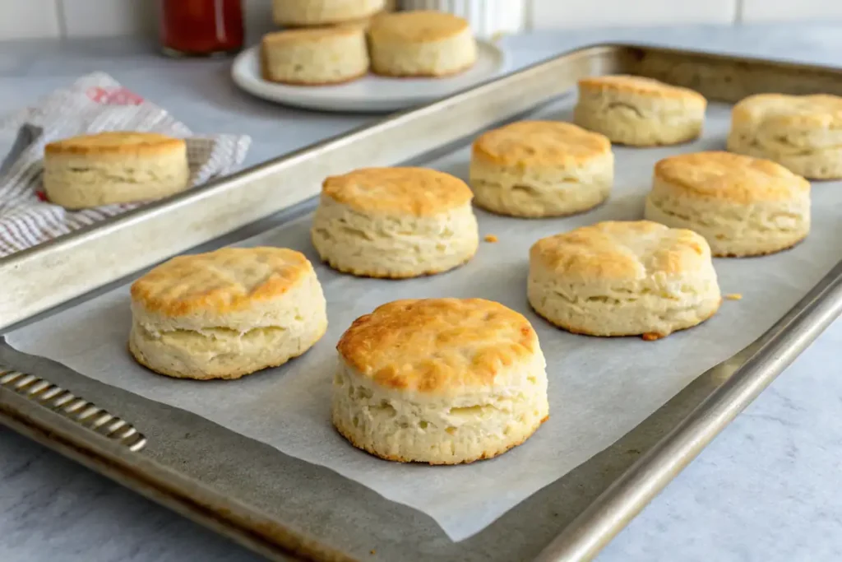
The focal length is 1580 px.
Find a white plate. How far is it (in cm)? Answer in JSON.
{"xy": [367, 84], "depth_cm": 98.9}
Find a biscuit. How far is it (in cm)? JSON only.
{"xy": [440, 381], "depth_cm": 55.4}
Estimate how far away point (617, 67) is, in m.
0.985
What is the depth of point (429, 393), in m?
0.553
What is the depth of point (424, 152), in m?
0.845
